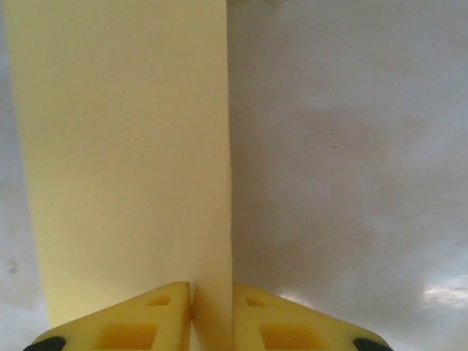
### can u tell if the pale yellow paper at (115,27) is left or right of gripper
left

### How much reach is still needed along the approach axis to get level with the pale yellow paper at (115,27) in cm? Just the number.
5.2

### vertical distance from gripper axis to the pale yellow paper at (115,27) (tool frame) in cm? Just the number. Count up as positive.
+6.2

